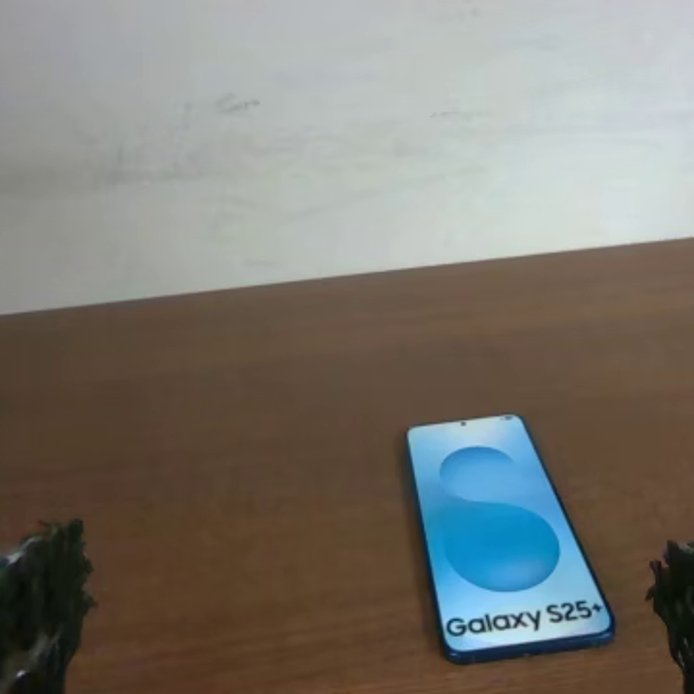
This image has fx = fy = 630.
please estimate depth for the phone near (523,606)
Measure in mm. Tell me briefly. That's 279 millimetres.
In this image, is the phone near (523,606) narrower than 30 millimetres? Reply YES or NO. NO
